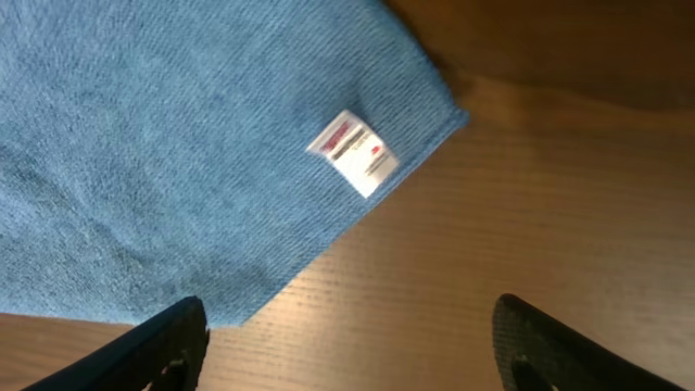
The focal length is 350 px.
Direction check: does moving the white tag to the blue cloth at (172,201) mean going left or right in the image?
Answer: left
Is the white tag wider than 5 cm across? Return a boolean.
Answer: False
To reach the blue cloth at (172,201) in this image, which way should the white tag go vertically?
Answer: down
